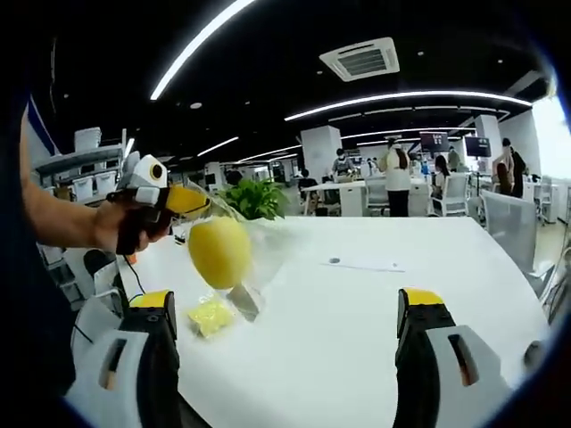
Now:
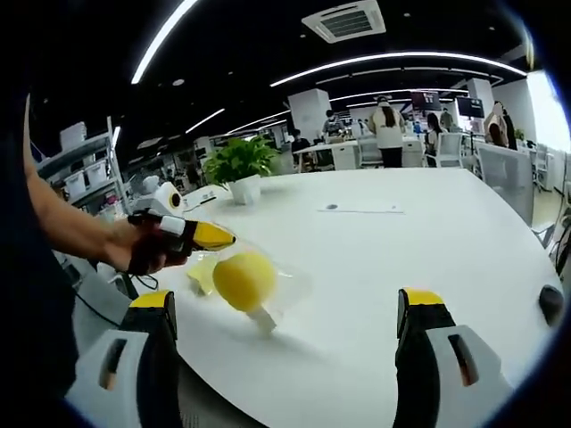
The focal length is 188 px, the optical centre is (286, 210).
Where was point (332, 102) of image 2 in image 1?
[343, 140]
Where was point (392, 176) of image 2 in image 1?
[396, 227]
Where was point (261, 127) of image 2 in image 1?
[272, 158]
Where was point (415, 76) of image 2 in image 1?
[425, 115]
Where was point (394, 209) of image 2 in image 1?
[395, 268]
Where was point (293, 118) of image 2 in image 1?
[304, 153]
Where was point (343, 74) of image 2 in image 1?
[355, 112]
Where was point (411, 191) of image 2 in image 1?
[414, 246]
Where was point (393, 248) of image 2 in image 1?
[389, 310]
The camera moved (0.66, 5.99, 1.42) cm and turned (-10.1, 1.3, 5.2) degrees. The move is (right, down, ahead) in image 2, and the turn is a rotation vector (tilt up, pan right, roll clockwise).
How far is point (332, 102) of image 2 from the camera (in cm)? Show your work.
Match in image 1: (343, 140)
Lens distortion: too large to triangulate
Depth by eye ≈ 547.7 cm
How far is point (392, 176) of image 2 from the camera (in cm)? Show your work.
Match in image 1: (396, 227)
Lens distortion: too large to triangulate
Depth by eye ≈ 82.5 cm
